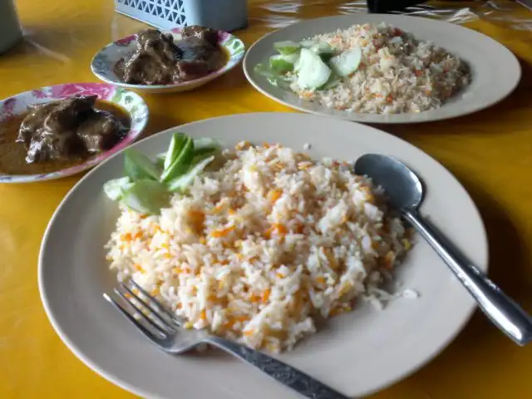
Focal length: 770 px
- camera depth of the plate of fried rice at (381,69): 26.6 inches.
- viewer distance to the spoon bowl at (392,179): 21.7 inches.
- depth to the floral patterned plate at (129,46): 29.9 inches.
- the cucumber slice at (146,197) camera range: 21.1 inches.
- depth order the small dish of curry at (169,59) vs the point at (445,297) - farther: The small dish of curry at (169,59).
